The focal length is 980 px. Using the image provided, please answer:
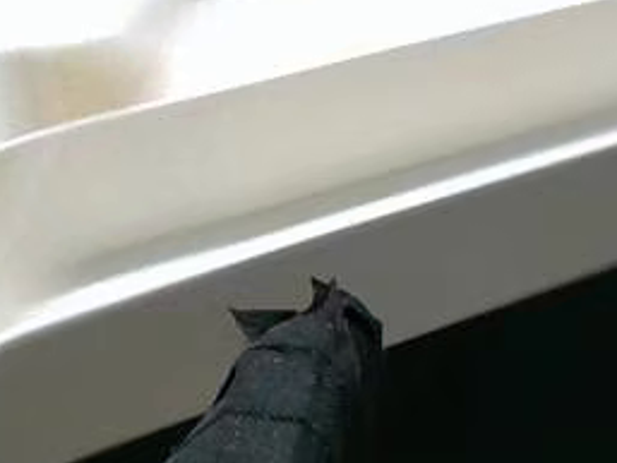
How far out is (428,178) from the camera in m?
0.173

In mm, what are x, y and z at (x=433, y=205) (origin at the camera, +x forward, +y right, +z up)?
(148, 19, 4)

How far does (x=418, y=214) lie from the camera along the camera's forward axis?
149 millimetres

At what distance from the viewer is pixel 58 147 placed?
0.152m

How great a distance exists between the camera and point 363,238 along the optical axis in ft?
0.482

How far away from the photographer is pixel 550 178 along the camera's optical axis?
0.154 m

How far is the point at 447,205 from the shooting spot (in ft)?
0.488

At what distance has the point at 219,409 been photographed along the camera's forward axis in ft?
0.263

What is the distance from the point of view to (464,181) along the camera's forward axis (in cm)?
15.1

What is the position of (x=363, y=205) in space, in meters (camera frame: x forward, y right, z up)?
(0.167, 0.010, 0.004)

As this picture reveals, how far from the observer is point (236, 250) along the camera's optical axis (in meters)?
0.158
